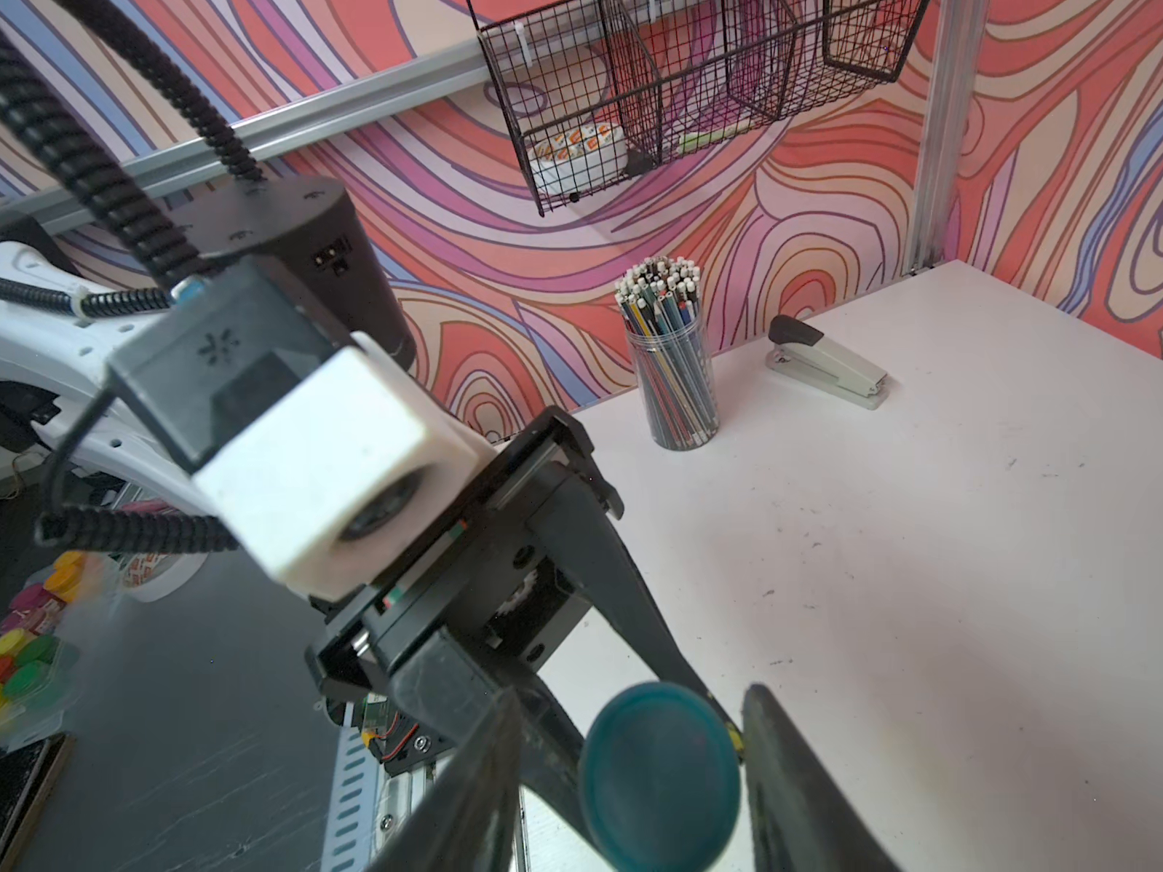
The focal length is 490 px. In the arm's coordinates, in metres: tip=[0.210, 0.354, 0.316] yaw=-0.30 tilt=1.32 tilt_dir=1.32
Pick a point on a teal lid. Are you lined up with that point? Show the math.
Teal lid: pixel (661, 773)
Going straight down, the gripper lands at: (648, 739)
Error right in the picture ≈ 0.001 m
Error up in the picture ≈ -0.005 m
Picture right, in the arm's axes = (cos(yaw), sin(yaw)) = (cos(-0.30), sin(-0.30)) = (0.955, -0.296)
Picture up, in the arm's axes = (-sin(yaw), cos(yaw)) = (0.296, 0.955)
Move = error right × picture right + error up × picture up = 0.001 × (0.955, -0.296) + (-0.005) × (0.296, 0.955) = (-0.001, -0.005) m
New position = tip + move = (0.210, 0.354) + (-0.001, -0.005) = (0.209, 0.349) m
Length of the move = √((-0.001)² + (-0.005)²) = 0.005 m
Lined up (within 0.02 m)? 0.005 < 0.02, so yes
